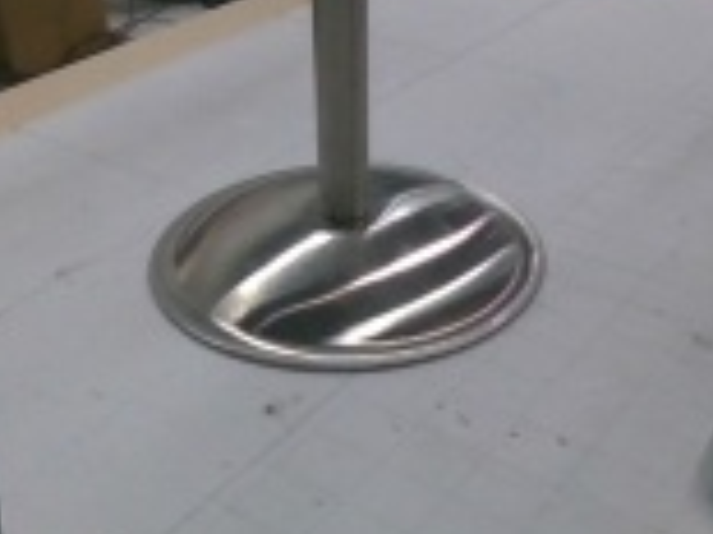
nearer the camera? the spot at (167, 57) or the spot at (397, 273) -> The spot at (397, 273).
Say the depth of the spot at (508, 476). -> Depth: 27.8 centimeters.
What distance is the spot at (75, 227) from the camera at? -> About 40.8 centimeters.
